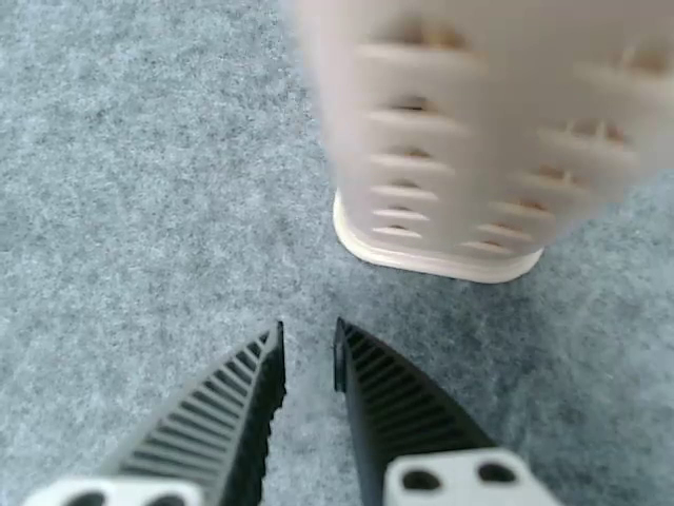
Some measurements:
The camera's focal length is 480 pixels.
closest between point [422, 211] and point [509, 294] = point [422, 211]
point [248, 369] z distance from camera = 102 millimeters
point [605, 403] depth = 142 millimeters
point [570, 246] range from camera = 150 millimeters
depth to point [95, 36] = 167 millimeters
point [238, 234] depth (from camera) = 153 millimeters
